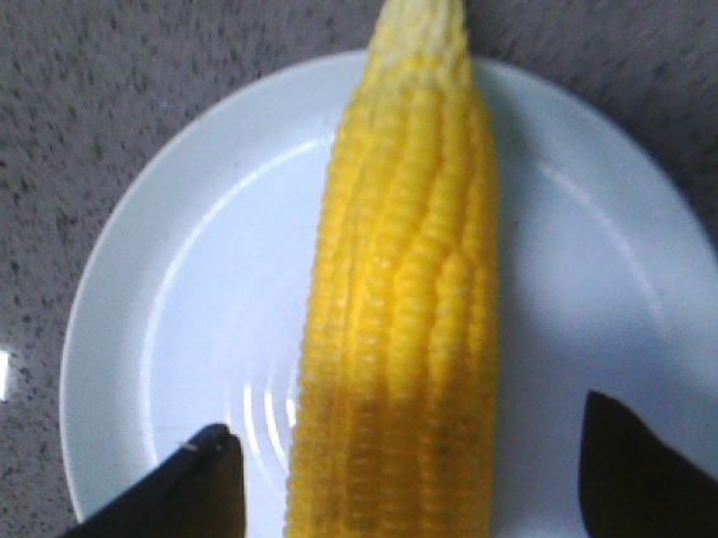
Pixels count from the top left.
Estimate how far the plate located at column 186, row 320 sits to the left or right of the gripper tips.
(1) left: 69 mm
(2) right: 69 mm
1
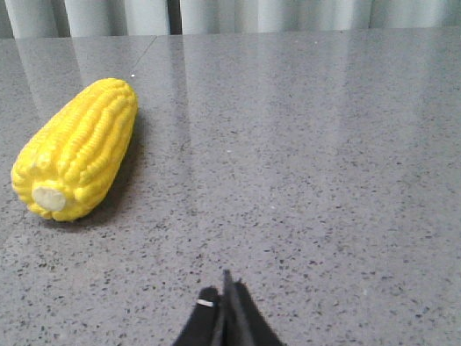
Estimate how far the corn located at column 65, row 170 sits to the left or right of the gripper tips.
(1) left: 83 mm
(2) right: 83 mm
1
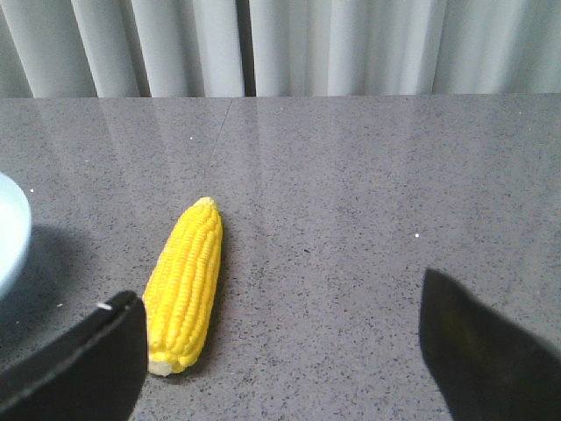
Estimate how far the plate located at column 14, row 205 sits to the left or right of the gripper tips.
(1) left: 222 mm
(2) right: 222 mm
1
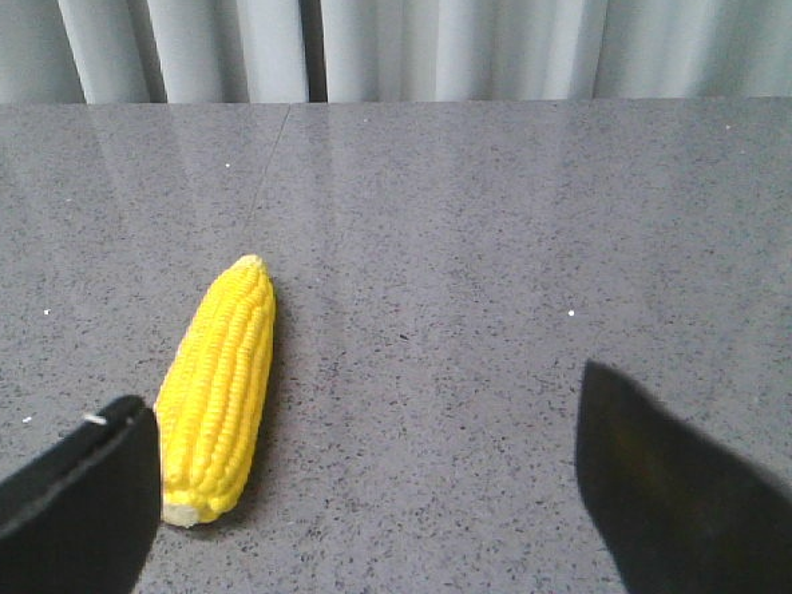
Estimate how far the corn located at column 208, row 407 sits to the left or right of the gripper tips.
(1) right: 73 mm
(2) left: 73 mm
2
